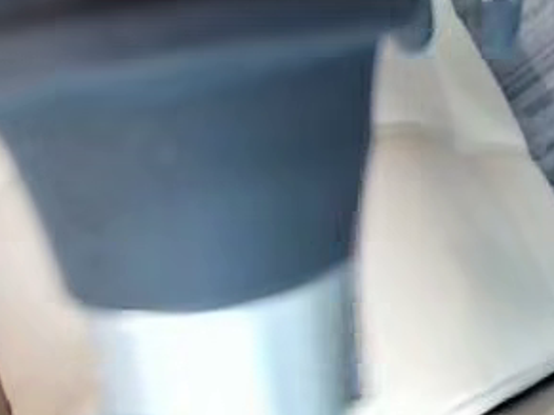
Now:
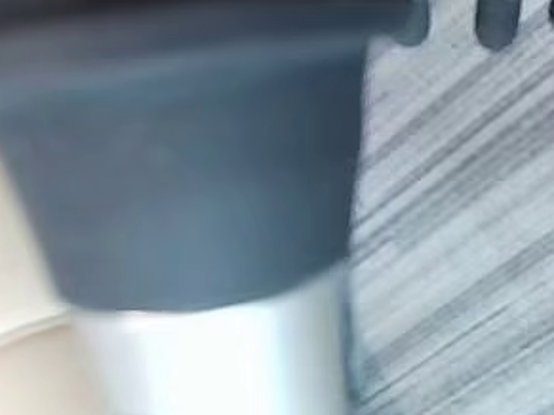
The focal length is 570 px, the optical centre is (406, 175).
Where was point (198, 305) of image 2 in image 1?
on the gripper
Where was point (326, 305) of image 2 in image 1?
on the gripper
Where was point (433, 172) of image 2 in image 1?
out of view
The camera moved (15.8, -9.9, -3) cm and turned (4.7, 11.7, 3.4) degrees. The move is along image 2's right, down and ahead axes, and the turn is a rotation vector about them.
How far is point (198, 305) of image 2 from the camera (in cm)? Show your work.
In image 1: it moves with the camera, so can't triangulate
Estimated depth ~ 6.5 cm
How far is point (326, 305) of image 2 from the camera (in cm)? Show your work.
In image 1: it moves with the camera, so can't triangulate
Estimated depth ~ 7.3 cm
